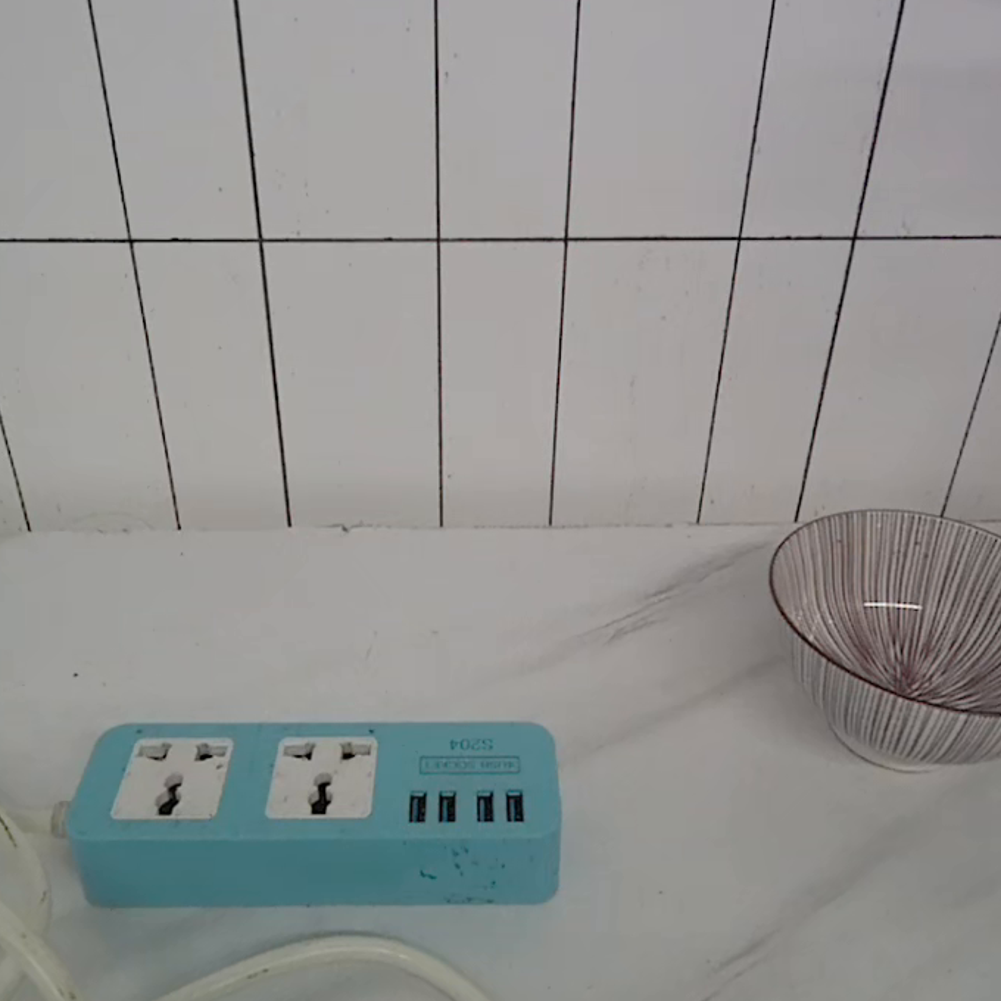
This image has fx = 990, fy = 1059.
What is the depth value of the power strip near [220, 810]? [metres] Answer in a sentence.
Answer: The distance between the lens and the power strip near [220, 810] is 0.309 m.
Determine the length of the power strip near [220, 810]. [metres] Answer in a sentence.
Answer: At its longest, the power strip near [220, 810] measures roughly 0.153 m.
